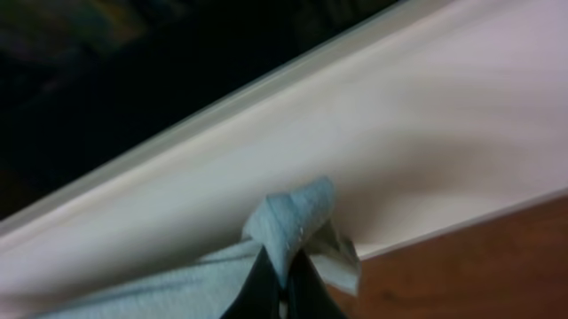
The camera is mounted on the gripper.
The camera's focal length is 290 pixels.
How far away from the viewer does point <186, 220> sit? 409 mm
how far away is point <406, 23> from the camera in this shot 264 mm
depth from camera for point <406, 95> 305 mm
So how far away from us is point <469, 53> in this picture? 279 mm
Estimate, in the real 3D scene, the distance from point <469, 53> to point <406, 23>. 73 mm
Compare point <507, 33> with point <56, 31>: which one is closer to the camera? point <507, 33>
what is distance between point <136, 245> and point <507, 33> 530 mm
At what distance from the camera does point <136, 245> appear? 438 mm
